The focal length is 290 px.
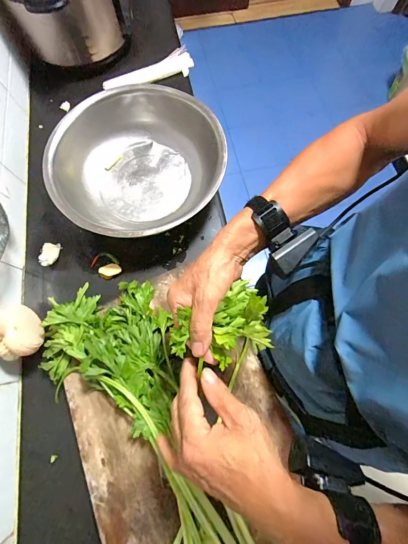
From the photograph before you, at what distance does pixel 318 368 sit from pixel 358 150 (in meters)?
0.261

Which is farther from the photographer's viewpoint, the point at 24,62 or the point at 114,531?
the point at 24,62

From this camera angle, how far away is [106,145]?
0.615 metres

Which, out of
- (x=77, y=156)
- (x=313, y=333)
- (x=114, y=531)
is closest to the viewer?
(x=313, y=333)

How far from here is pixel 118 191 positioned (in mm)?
622

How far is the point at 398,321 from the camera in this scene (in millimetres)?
262

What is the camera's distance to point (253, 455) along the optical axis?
287 millimetres

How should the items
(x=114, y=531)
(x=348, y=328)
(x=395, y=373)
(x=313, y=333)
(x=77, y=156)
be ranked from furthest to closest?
(x=77, y=156) > (x=114, y=531) > (x=313, y=333) > (x=348, y=328) > (x=395, y=373)

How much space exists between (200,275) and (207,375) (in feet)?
0.350

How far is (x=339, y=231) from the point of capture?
0.338 meters

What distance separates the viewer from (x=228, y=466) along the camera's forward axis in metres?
0.284

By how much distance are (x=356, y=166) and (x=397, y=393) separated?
23.4 centimetres

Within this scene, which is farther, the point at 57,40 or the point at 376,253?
the point at 57,40

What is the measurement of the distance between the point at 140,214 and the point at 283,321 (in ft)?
1.190

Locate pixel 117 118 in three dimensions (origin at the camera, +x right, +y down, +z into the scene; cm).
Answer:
(-19.2, -34.6, 59.5)

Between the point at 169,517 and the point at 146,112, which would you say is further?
the point at 146,112

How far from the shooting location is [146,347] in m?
0.496

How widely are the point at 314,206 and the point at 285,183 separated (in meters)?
0.046

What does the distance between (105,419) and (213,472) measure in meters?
0.272

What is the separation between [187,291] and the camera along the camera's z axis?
0.343 m

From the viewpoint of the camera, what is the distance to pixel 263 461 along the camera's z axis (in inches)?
11.24

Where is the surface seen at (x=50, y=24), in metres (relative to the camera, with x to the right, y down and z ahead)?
(-0.333, -0.537, 0.546)

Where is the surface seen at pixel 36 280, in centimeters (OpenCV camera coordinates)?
(-38.5, 0.8, 67.9)
